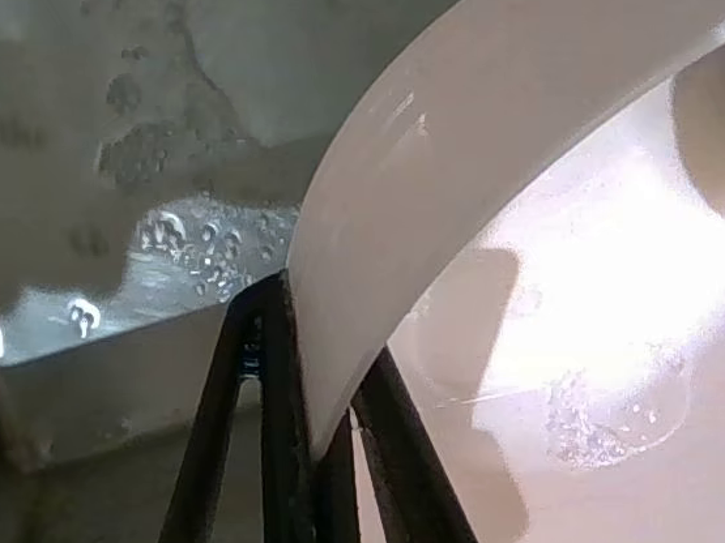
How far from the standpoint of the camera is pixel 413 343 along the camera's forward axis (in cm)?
16.0

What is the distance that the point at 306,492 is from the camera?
3.55 inches

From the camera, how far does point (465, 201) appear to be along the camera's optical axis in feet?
0.282

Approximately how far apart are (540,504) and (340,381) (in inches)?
3.48

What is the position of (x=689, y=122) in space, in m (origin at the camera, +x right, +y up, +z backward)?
(0.053, 0.024, -0.153)

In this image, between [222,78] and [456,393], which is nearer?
[456,393]

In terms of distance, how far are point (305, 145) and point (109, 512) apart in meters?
0.212

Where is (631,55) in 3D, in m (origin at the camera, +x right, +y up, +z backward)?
(0.024, 0.020, -0.085)

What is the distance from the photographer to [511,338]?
0.548ft

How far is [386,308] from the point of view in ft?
0.293

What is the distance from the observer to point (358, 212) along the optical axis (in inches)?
4.23

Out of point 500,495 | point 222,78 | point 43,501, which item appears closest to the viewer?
point 500,495

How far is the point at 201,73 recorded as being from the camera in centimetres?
42.2

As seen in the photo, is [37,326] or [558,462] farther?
[37,326]

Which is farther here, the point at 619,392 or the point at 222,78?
the point at 222,78

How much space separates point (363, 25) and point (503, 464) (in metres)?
0.330

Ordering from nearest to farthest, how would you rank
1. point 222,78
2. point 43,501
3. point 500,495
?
point 500,495 → point 43,501 → point 222,78

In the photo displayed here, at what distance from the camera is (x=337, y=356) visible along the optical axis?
0.318 feet

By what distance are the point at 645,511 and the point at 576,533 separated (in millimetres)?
13

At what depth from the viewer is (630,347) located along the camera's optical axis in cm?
17.3

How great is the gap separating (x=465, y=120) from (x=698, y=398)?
0.100m

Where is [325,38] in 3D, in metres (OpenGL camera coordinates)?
(-0.020, 0.119, -0.447)
